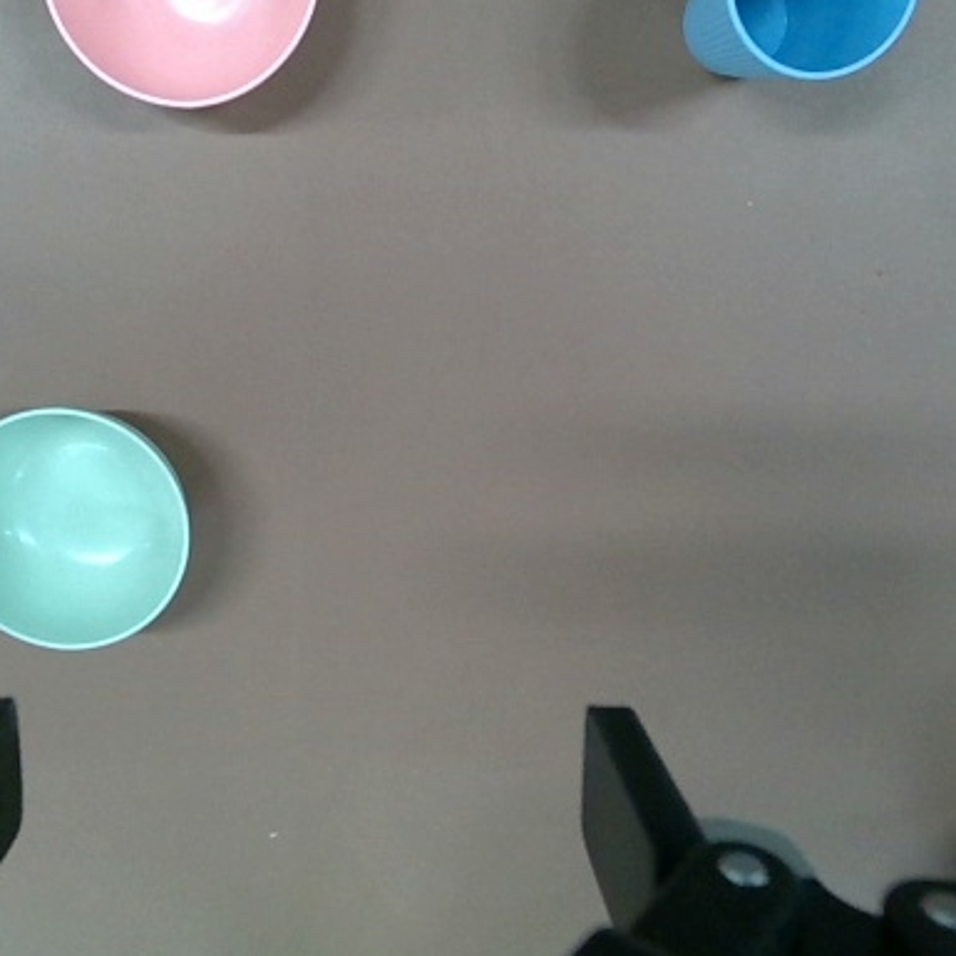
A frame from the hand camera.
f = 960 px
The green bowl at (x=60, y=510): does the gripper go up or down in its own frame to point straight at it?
Move the gripper down.

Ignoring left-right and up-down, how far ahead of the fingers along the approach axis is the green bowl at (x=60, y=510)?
Approx. 39.8 centimeters.

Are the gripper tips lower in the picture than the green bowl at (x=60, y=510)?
Yes.

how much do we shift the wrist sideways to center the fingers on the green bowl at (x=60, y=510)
17.0 centimeters to the left, more or less.

